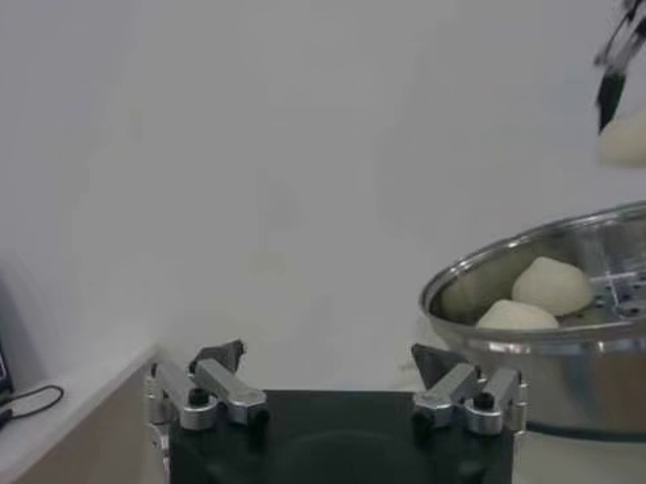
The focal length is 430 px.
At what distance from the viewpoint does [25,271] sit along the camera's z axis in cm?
71.7

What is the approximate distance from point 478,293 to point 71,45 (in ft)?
2.294

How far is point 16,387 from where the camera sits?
2.356 ft

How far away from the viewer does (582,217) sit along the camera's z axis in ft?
1.586

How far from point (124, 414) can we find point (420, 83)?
0.743 m

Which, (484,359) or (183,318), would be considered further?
(183,318)

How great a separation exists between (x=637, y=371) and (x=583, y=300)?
0.210m

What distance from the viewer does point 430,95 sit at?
643 millimetres

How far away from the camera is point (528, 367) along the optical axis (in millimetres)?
285

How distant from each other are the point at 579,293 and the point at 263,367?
48.5cm

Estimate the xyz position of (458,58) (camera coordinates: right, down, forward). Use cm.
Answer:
(19.7, -26.6, 63.2)

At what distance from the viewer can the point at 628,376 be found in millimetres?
254

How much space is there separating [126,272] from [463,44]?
634 millimetres

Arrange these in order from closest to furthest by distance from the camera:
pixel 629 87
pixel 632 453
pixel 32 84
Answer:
pixel 632 453 → pixel 629 87 → pixel 32 84

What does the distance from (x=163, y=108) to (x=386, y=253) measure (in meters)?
0.417

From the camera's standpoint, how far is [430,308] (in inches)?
15.81

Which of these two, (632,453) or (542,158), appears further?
(542,158)

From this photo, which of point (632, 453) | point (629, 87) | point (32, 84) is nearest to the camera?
point (632, 453)

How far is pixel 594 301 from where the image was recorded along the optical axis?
449 mm

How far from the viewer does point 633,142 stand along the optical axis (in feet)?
1.138

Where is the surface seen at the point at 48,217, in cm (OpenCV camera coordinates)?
(-45.8, -4.0, 70.3)

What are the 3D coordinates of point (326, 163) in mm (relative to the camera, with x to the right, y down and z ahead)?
(6, -120, 669)
